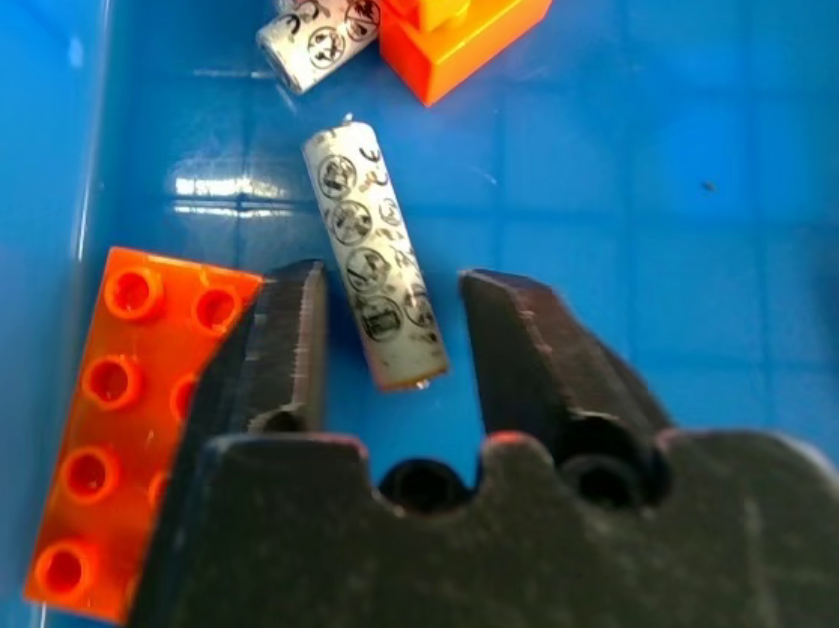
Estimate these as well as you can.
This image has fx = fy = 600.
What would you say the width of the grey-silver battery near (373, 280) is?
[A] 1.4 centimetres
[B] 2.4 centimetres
[A] 1.4 centimetres
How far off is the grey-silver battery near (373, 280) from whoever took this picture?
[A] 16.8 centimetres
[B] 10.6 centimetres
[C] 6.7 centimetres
[B] 10.6 centimetres
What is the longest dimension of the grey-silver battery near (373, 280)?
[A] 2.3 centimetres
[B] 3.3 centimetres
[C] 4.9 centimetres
[C] 4.9 centimetres
